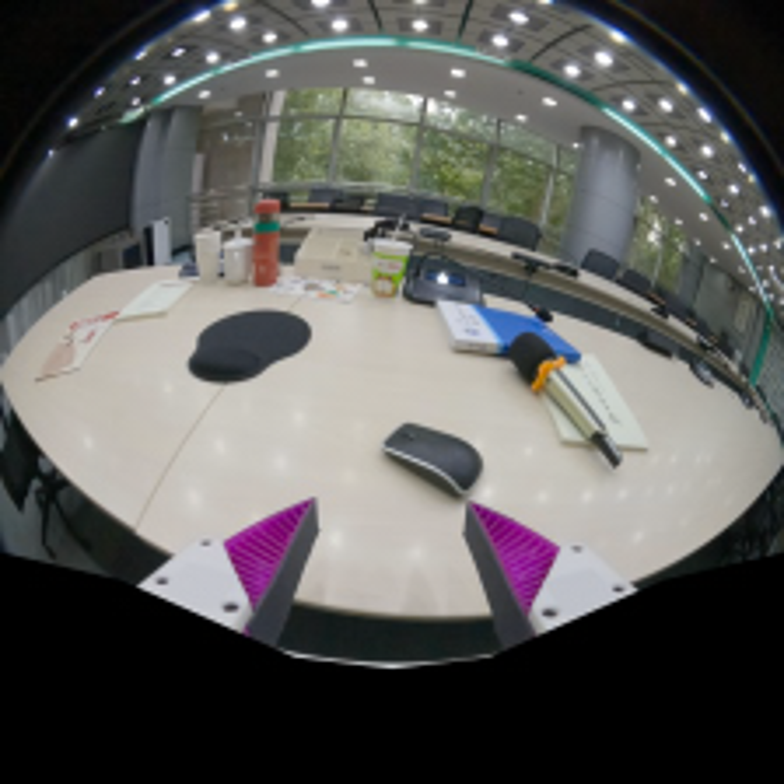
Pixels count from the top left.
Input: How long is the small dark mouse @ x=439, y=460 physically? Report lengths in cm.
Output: About 9.7 cm.
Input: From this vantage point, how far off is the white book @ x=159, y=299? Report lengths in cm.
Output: About 57.1 cm.
